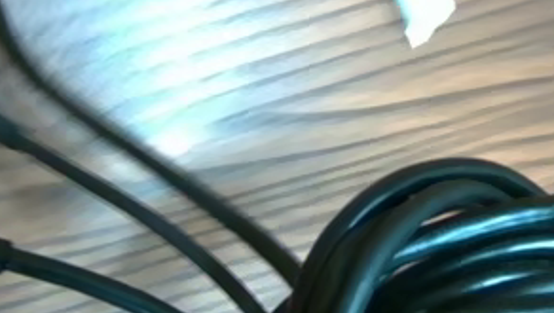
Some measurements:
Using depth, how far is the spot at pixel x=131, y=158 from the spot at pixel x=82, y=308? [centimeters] 4.6 centimeters
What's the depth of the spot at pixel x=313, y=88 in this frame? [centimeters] 20.1 centimeters
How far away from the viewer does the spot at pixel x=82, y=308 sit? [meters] 0.180 meters
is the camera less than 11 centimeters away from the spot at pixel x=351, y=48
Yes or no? no
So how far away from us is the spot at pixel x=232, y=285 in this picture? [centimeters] 19.5 centimeters
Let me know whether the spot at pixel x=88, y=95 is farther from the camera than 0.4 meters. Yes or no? no
